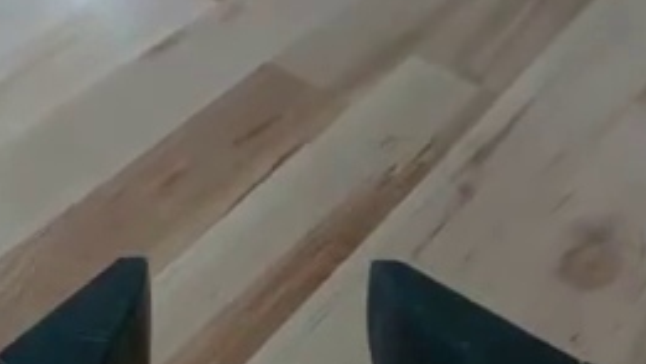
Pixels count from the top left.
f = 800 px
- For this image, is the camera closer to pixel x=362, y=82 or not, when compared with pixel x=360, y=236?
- No.
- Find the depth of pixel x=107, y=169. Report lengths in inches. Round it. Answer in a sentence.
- It's about 12 in away.
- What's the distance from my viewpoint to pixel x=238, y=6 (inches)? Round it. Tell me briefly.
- 15 in or so.
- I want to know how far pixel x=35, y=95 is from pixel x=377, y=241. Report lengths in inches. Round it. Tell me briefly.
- Close to 6 in.
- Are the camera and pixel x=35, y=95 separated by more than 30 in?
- No.
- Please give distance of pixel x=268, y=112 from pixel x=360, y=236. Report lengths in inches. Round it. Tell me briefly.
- Roughly 3 in in a straight line.
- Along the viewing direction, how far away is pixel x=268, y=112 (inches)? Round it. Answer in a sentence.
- It's 13 in away.
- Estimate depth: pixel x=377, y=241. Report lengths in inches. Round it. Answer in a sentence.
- It's about 12 in away.
